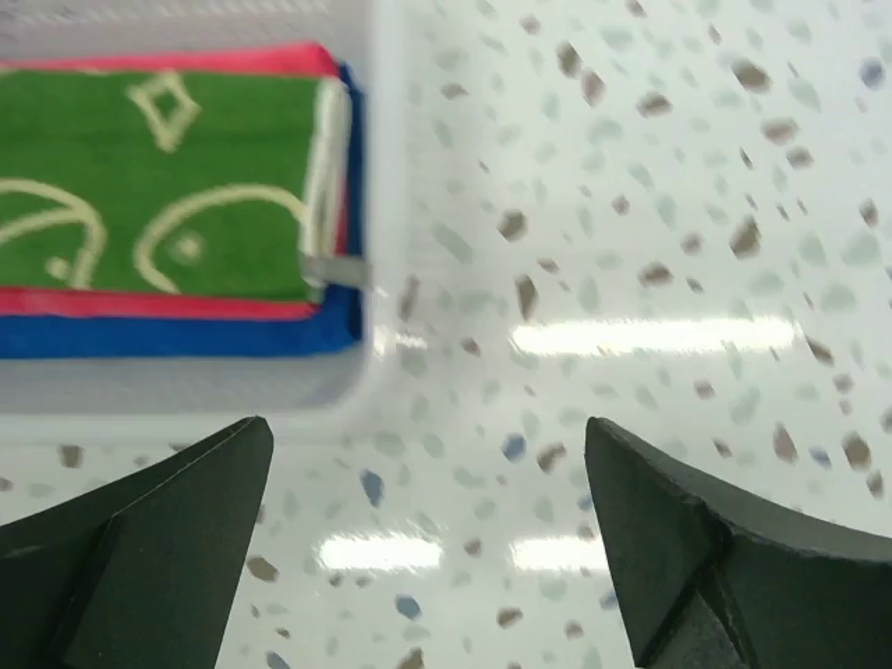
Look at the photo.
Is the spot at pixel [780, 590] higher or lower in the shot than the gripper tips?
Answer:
lower
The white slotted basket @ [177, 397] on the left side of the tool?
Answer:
yes
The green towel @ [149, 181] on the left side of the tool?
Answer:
yes
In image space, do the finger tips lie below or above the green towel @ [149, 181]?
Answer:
below
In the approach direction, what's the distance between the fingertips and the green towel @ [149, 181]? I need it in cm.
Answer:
18.2
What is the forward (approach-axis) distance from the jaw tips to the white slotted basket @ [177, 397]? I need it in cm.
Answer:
12.1
